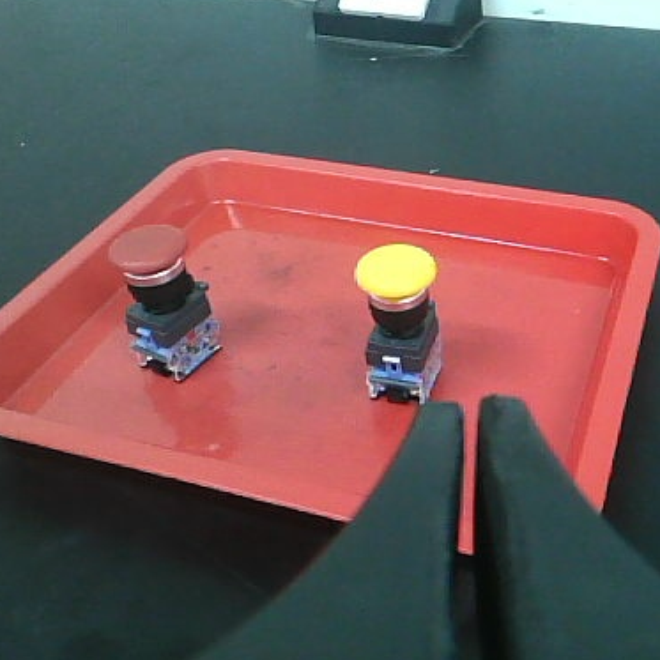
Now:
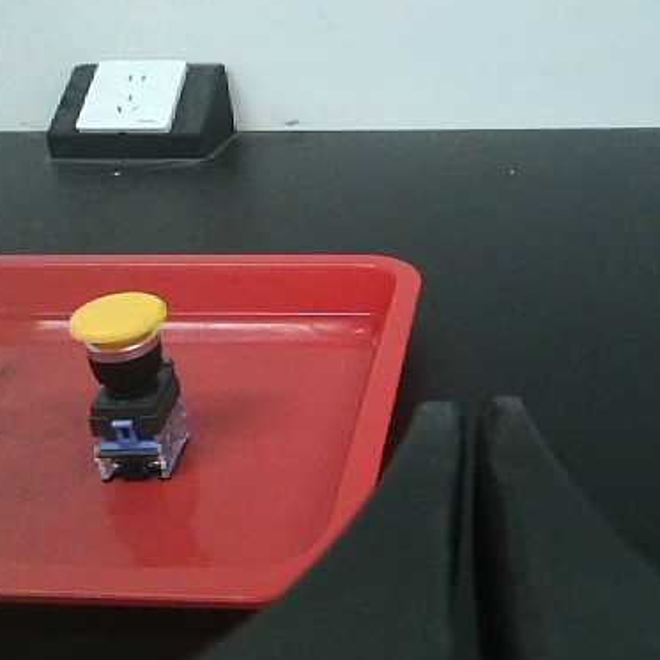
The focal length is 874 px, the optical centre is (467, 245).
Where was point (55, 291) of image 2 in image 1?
[329, 196]
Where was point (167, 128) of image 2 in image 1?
[420, 15]
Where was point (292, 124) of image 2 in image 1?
[538, 14]
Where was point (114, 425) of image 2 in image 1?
[384, 359]
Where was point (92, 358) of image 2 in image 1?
[373, 304]
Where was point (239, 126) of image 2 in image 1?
[486, 12]
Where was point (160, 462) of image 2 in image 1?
[418, 392]
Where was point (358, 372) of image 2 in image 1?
[593, 322]
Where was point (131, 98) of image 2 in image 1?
out of view
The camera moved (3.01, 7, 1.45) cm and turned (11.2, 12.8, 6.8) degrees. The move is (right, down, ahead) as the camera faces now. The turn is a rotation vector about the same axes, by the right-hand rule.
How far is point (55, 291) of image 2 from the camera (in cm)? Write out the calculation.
In image 1: (329, 196)
Lens distortion: small
Without the rotation = (329, 196) rotated by (-11.2, -12.8, -6.8) degrees = (120, 401)
Shift in y = 401 - 291 = 110 px
Pixels from centre = 401 - 245 = 156 px
Depth = (focal length × move down - pixels from centre × move ahead) / shift = (874 × 7 - 156 × 1.45) / 110 = (6118 - 226.2) / 110 = 5891.8 / 110 = 53.6 cm
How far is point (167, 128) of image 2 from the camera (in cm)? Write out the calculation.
In image 1: (420, 15)
Lens distortion: small
Without the rotation = (420, 15) rotated by (-11.2, -12.8, -6.8) degrees = (205, 205)
Shift in y = 205 - 128 = 77 px
Pixels from centre = 205 - 245 = -40 px
Depth = (focal length × move down - pixels from centre × move ahead) / shift = (874 × 7 - (-40) × 1.45) / 77 = (6118 - (-58)) / 77 = 6176 / 77 = 80.2 cm
